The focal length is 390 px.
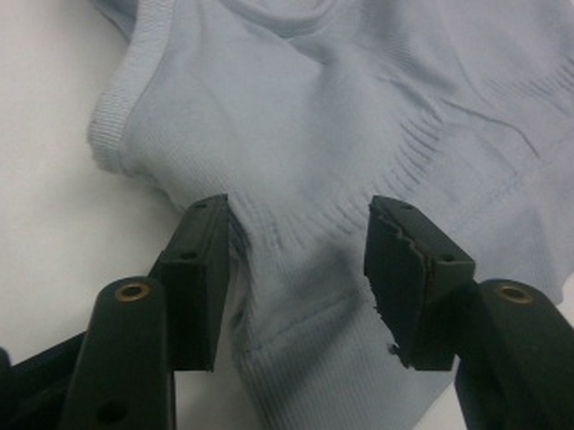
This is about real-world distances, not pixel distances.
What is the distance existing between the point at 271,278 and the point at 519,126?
0.17 m

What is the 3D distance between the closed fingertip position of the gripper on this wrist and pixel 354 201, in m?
0.06

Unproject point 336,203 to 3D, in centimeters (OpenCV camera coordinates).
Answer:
(2.0, -0.5, 16.2)

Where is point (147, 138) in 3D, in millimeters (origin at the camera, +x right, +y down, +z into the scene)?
(-48, -27, 133)

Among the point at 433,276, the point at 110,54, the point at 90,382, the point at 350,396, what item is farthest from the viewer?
the point at 110,54

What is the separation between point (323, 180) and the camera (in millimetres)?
167

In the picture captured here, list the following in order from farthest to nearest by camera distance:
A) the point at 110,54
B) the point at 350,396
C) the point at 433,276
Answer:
the point at 110,54 → the point at 350,396 → the point at 433,276

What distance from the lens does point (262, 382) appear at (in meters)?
0.11

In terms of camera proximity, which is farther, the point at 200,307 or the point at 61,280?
the point at 61,280

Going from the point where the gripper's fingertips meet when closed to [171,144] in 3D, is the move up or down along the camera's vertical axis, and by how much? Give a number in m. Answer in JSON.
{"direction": "up", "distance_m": 0.027}

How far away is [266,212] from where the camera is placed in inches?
5.45

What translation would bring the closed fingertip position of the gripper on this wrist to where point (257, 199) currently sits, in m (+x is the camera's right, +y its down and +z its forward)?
(-0.014, -0.008, 0.027)

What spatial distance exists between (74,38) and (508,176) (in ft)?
0.80

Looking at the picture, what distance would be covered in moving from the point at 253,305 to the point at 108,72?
0.512ft

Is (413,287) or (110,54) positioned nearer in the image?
(413,287)

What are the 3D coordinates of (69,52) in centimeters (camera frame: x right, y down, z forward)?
(-11.9, -8.9, 20.5)

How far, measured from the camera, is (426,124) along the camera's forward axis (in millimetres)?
202

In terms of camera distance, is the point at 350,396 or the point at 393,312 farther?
the point at 350,396

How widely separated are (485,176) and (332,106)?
0.267ft

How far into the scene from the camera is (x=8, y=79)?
187mm

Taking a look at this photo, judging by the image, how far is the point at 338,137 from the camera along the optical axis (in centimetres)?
18.2

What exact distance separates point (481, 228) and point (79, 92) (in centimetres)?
20.4

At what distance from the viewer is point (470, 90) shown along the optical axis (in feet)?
0.73

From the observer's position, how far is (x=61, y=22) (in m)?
0.22

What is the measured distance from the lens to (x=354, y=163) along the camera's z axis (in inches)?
6.92

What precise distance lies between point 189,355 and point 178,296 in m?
0.01

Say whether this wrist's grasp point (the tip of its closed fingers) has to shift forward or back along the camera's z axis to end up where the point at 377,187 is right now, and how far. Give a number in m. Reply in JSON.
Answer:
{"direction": "forward", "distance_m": 0.061}
